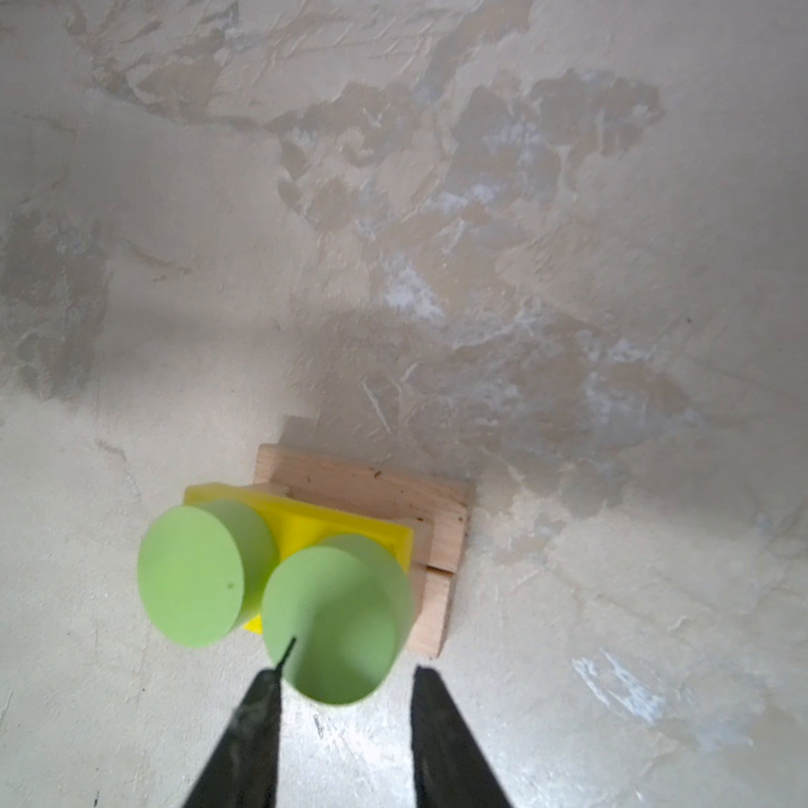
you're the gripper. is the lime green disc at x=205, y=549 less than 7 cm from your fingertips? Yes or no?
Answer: yes
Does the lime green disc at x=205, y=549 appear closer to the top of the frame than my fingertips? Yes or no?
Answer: yes
